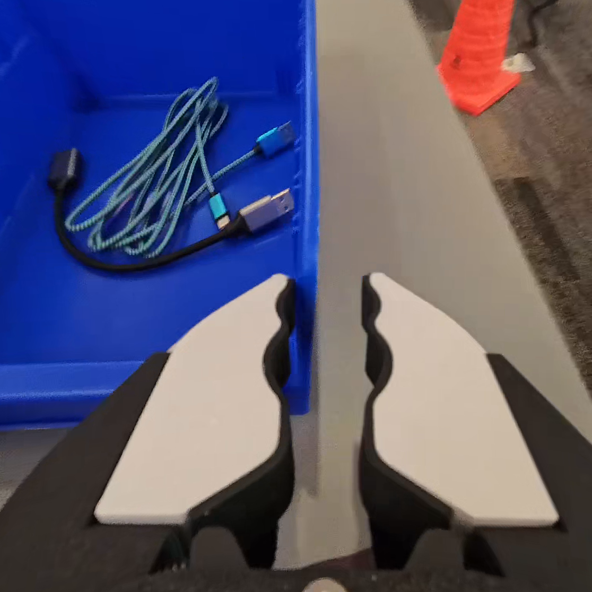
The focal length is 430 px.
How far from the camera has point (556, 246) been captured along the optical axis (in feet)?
3.83

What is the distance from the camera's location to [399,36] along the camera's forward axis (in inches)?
15.86

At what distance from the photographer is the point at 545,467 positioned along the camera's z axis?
6.5cm

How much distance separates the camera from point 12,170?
0.978 feet

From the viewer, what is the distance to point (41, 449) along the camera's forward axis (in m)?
0.20

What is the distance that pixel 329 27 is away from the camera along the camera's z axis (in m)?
0.42

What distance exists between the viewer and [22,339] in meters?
0.24

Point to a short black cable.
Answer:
(130, 268)

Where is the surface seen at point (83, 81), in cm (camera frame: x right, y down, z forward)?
(-16.3, -16.8, 36.1)

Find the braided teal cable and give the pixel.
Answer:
(151, 183)

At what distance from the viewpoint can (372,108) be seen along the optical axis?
338mm

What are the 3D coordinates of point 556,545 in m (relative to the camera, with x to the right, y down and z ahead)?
(0.037, 0.035, 0.055)
